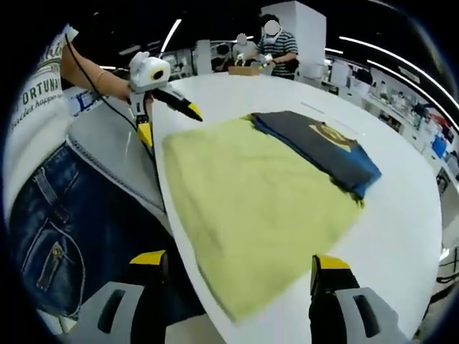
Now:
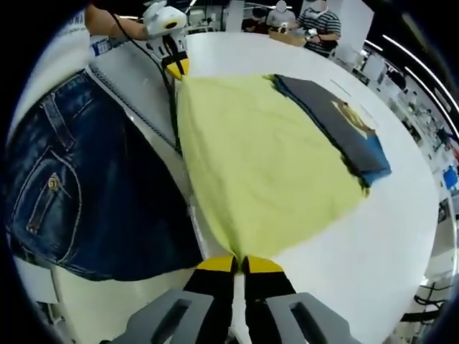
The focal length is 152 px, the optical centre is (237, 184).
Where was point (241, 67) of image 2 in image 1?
[216, 113]
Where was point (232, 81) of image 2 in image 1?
[209, 130]
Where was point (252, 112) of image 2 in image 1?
[232, 161]
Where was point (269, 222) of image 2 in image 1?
[263, 267]
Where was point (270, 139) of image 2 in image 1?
[252, 185]
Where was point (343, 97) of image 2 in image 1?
[319, 118]
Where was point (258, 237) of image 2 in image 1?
[255, 283]
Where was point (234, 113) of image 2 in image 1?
[214, 166]
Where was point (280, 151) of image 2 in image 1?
[264, 196]
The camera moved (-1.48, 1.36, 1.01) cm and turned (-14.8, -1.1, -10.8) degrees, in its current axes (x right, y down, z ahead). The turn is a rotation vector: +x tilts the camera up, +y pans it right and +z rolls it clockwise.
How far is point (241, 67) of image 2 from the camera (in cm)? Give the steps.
Match in image 1: (216, 113)
Lens distortion: too large to triangulate
Estimated depth: about 33.6 cm
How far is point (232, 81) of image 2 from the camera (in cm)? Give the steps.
Match in image 1: (209, 130)
Lens distortion: too large to triangulate
Estimated depth: about 28.0 cm
